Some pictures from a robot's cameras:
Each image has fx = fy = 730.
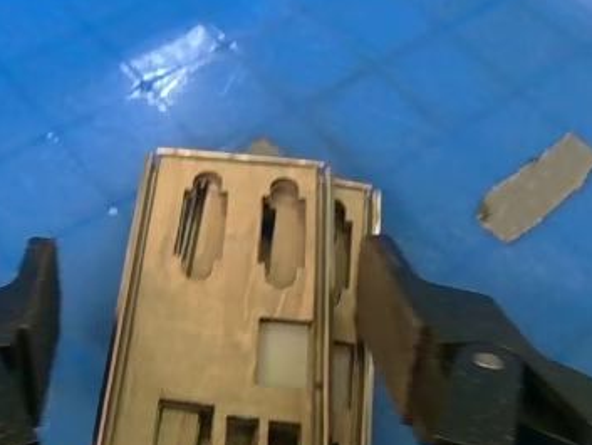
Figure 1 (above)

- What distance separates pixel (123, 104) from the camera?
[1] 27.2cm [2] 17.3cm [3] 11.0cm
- [1]
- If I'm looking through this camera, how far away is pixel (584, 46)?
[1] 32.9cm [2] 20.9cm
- [1]
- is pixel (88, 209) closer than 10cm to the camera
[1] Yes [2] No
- [2]
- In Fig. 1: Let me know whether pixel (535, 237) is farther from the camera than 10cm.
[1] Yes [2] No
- [1]
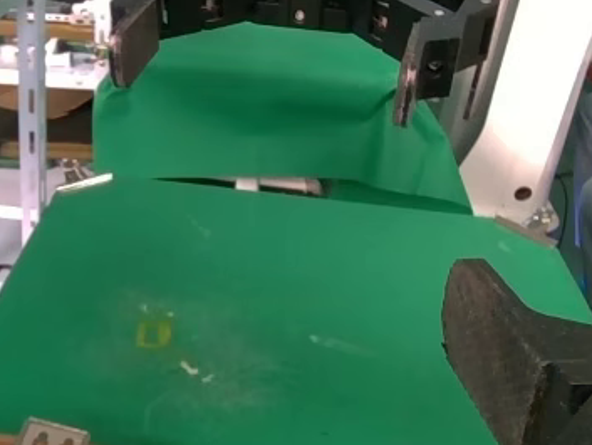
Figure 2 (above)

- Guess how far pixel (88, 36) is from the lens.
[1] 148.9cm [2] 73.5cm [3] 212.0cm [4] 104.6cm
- [1]
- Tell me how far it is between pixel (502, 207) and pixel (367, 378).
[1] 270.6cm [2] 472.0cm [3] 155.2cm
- [3]
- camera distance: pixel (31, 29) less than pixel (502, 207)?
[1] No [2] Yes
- [2]
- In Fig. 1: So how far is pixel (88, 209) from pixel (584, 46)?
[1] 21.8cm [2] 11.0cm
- [1]
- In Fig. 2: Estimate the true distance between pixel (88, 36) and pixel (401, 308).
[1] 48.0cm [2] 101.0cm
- [2]
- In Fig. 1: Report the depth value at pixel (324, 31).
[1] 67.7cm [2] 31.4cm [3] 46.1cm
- [2]
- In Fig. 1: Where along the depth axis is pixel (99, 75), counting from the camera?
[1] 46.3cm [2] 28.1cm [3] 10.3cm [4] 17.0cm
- [2]
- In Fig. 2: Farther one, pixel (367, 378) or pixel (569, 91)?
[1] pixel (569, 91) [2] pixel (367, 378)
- [1]
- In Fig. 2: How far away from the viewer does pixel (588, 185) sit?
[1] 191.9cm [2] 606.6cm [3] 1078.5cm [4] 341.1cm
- [1]
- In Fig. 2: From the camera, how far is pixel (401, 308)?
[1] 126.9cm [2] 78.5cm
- [2]
